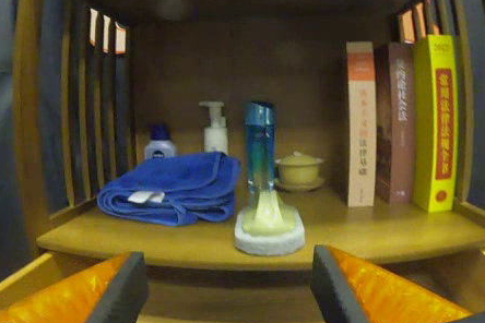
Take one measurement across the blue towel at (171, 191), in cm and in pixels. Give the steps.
True size ≈ 20.4 cm
Opposite edges: (97, 199), (236, 184)
Size in the image = √((236 − 97)² + (199 − 184)²) = 140 px
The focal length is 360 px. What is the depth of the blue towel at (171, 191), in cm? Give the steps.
Distance = focal length × true size / size in the image = 360 × 20.4 / 140 = 52.5 cm
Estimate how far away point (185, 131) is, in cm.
73.0
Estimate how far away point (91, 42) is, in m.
0.58
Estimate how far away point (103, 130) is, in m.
0.60
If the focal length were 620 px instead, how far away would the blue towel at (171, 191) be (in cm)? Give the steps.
Distance = focal length × true size / size in the image = 620 × 20.4 / 140 = 90.3 cm
